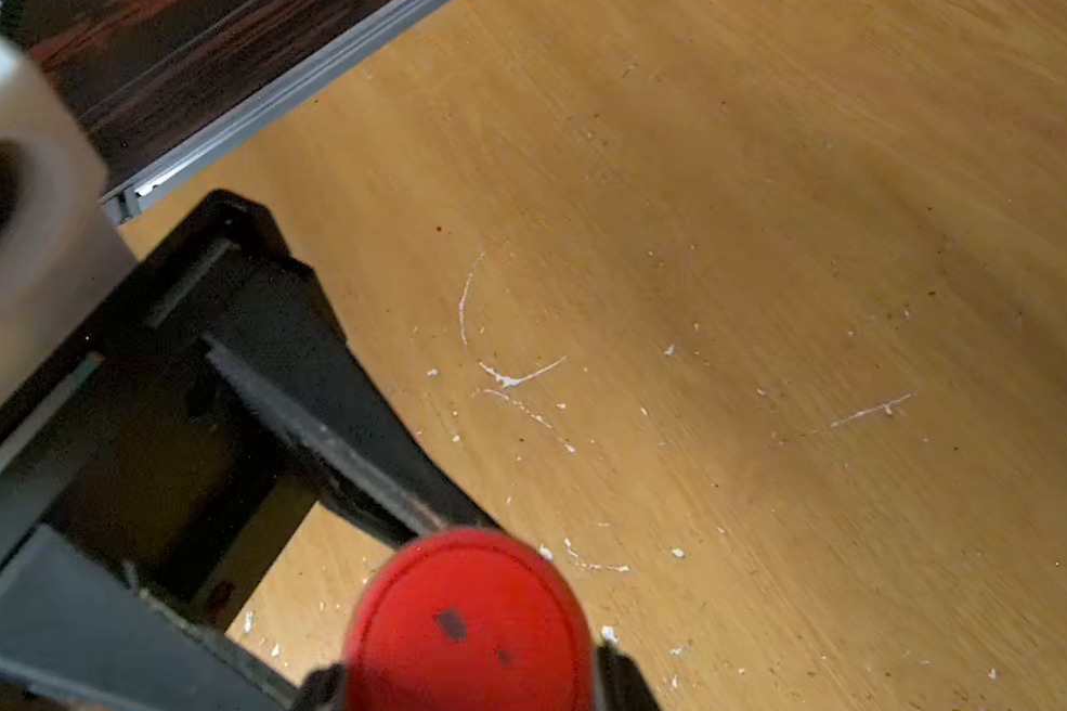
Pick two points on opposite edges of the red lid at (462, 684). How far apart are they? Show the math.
Physical size ≈ 3.0 cm
Opposite edges: (347, 684), (590, 684)
Size in pixels = 590 - 347 = 243 px
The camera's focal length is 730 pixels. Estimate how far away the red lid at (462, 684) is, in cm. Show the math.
Distance = focal length · physical size / size in pixels = 730 · 3.0 / 243 = 9.0 cm
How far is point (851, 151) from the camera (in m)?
0.444
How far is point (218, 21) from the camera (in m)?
0.668
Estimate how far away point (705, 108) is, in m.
0.492
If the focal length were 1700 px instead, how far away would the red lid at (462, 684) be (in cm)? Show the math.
Distance = focal length · physical size / size in pixels = 1700 · 3.0 / 243 = 21.0 cm
